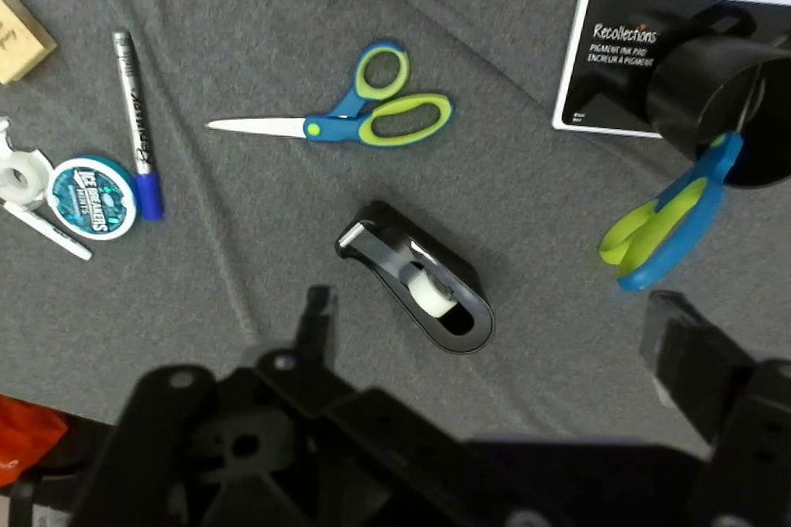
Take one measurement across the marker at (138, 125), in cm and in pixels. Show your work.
Physical size: about 15.9 cm
Endpoints: (124, 31), (153, 221)
Size in pixels = sqrt((153 - 124)^2 + (221 - 31)^2) = 192 px
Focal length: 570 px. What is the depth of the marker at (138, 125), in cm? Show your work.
Distance from the camera = focal length * physical size / size in pixels = 570 * 15.9 / 192 = 47.2 cm
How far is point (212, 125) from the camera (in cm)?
48.4
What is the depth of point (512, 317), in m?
0.57
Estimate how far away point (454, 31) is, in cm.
43.3
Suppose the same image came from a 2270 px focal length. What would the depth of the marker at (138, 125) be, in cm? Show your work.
Distance from the camera = focal length * physical size / size in pixels = 2270 * 15.9 / 192 = 188.0 cm
